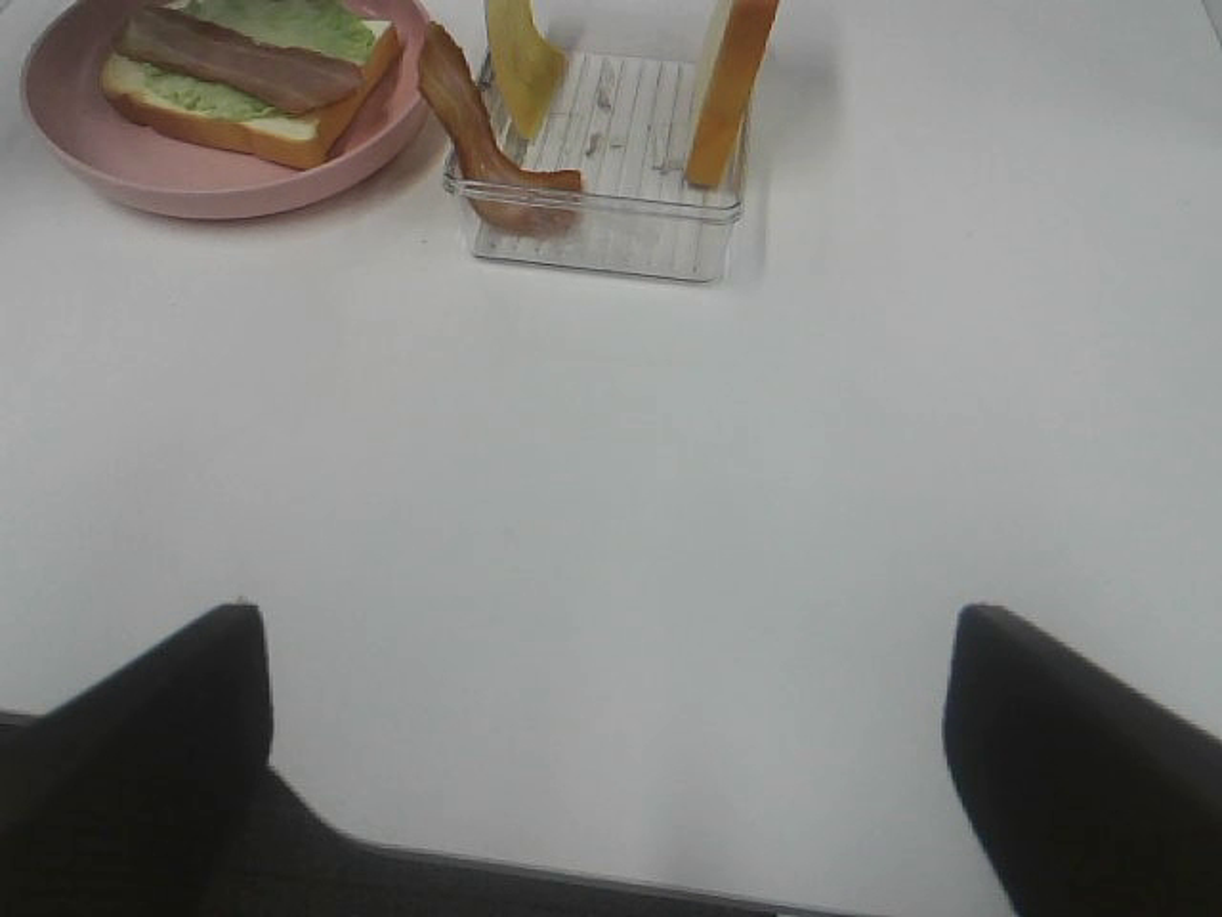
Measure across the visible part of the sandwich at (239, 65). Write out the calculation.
Physical size ≈ 12.8 cm
Edge pixels: (117, 36), (368, 96)
Size in the image = √((368 - 117)² + (96 - 36)²) = 258 px
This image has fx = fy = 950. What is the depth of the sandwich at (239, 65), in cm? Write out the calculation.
Depth = focal length × physical size / size in the image = 950 × 12.8 / 258 = 47.1 cm
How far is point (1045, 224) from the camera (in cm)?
46.9
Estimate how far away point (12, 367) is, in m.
0.403
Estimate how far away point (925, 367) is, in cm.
41.5
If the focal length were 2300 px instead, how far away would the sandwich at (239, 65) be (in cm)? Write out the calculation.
Depth = focal length × physical size / size in the image = 2300 × 12.8 / 258 = 114.1 cm
